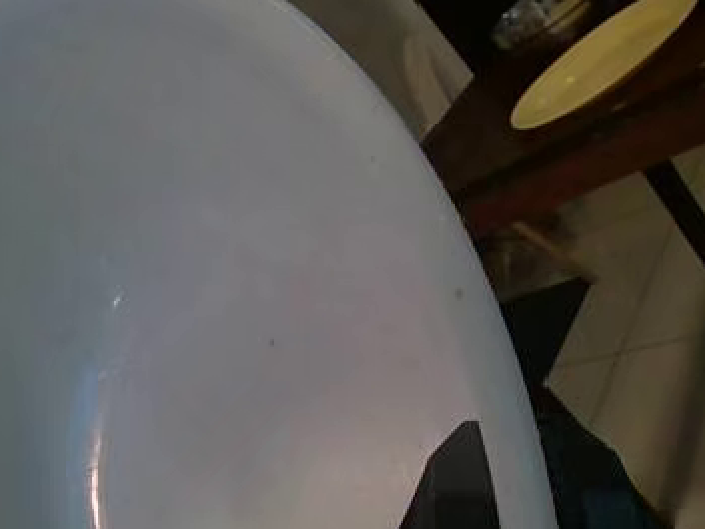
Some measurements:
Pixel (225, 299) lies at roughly 127 mm from the camera.
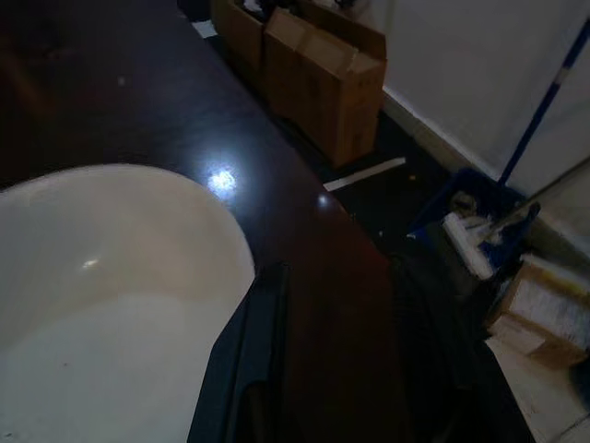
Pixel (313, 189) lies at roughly 222 mm from the camera.
